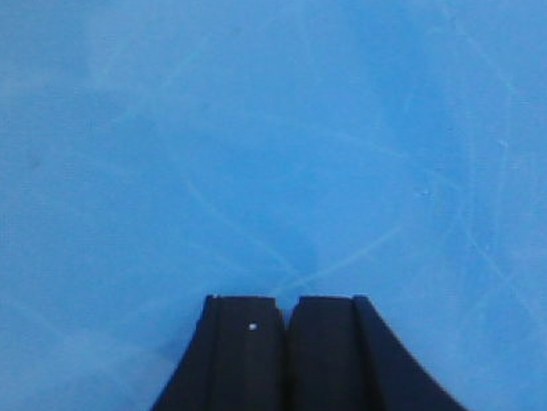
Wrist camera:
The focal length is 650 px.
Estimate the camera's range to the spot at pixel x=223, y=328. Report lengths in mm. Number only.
106

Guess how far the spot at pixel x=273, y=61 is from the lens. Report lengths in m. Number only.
0.120

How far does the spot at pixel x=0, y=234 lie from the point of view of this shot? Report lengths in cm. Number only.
12.1

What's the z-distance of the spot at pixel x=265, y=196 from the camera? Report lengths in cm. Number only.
12.5

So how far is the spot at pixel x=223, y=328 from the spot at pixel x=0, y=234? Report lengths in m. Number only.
0.046

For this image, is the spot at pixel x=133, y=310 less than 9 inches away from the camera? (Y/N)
Y

